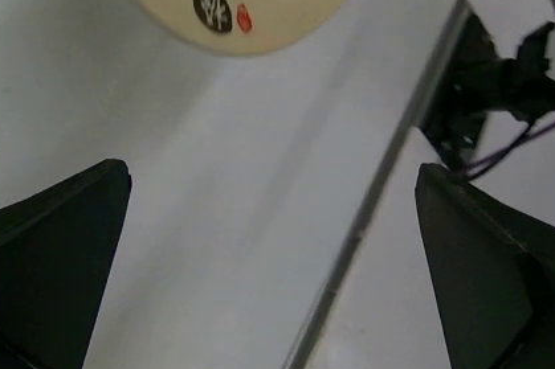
how far the metal rail at <391, 163> from gripper fingers
(Unit: meters) Round it. Digits only. Answer: 0.41
